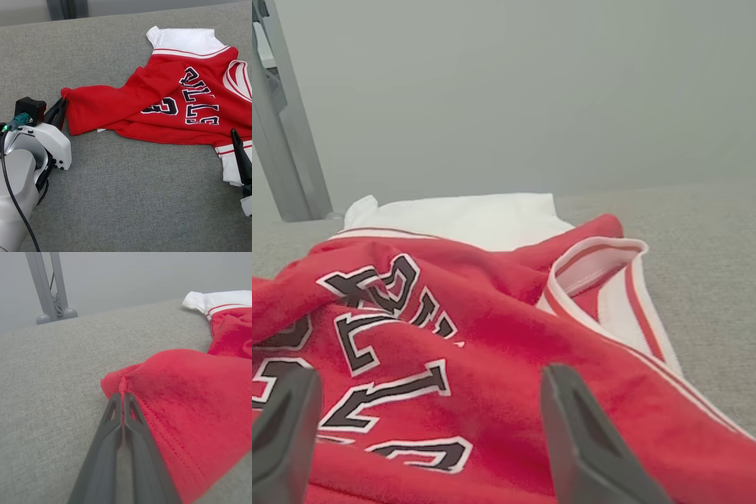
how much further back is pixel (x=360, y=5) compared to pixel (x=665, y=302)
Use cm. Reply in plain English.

It's 31.4 centimetres deeper.

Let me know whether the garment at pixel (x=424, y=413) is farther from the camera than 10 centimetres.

Yes

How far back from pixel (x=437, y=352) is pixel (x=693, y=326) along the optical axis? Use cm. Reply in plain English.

Approximately 5.6 centimetres.

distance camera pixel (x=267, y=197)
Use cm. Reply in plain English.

The depth is 65.9 centimetres.

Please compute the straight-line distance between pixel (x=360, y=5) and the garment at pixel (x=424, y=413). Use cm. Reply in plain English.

Around 50.4 centimetres, point to point.

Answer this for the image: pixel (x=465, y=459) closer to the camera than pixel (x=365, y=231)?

Yes

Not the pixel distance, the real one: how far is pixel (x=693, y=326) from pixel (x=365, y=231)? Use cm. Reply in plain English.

Roughly 16.5 centimetres in a straight line.

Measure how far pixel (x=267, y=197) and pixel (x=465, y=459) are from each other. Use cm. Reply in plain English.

Approximately 58.4 centimetres.

